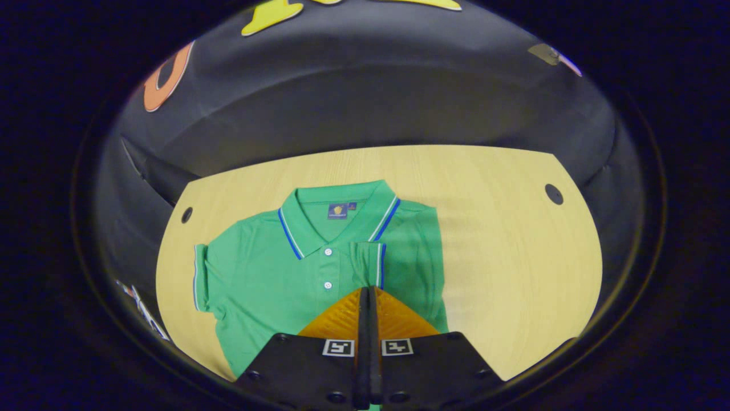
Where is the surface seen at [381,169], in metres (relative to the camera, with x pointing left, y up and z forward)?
(-0.026, 0.078, 0.299)

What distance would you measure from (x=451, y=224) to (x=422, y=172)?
113mm

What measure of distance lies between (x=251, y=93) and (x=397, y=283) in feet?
1.30

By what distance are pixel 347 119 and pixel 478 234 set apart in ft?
0.95

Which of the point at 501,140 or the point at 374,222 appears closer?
the point at 374,222

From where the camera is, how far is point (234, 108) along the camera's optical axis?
0.22 metres

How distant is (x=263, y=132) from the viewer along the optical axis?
28.4cm

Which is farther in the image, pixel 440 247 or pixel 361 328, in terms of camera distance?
pixel 440 247

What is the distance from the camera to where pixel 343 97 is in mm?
237

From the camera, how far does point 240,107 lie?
219mm

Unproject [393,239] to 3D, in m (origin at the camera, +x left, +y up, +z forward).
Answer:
(-0.034, -0.040, 0.222)

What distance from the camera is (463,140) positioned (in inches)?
12.30

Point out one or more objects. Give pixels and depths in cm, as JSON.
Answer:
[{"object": "table", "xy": [502, 240], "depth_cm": 20.0}, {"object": "shirt", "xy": [267, 279], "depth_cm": 20.0}]

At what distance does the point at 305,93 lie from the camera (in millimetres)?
224

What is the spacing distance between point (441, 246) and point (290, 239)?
0.20 metres

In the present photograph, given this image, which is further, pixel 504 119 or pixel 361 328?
pixel 504 119

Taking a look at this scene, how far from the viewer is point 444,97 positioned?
0.23 metres

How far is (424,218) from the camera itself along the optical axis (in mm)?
235
